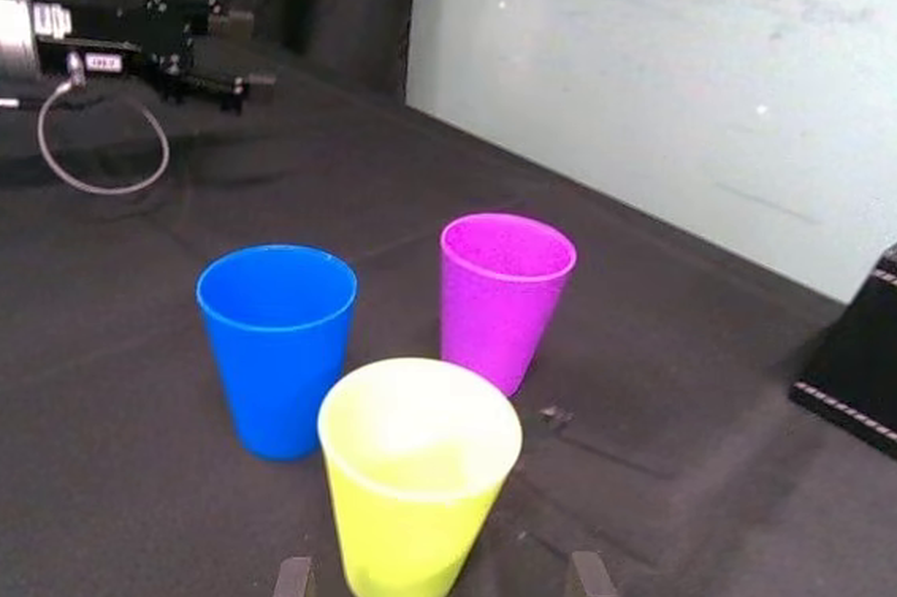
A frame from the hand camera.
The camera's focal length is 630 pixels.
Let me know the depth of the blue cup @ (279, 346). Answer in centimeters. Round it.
23 cm.

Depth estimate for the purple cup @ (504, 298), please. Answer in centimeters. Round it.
28 cm.

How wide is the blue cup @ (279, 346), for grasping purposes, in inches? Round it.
2 in.

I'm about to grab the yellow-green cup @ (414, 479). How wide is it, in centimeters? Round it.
6 cm.

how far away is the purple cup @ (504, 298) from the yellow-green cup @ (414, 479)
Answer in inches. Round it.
4 in.

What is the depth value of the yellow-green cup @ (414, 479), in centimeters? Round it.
24 cm.

